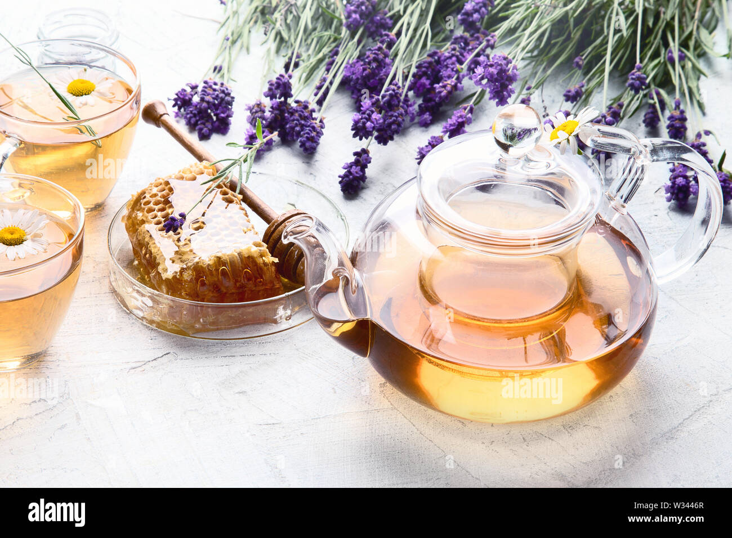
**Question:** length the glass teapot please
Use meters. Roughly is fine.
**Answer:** 0.19 metres.

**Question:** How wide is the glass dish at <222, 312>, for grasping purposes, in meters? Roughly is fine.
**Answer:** 0.12 metres.

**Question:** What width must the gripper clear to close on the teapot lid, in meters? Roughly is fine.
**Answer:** 0.09 metres.

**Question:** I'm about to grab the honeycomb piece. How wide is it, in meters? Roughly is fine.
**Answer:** 0.06 metres.

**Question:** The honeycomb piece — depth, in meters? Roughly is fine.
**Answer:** 0.61 metres.

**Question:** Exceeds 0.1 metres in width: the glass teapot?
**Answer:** Yep.

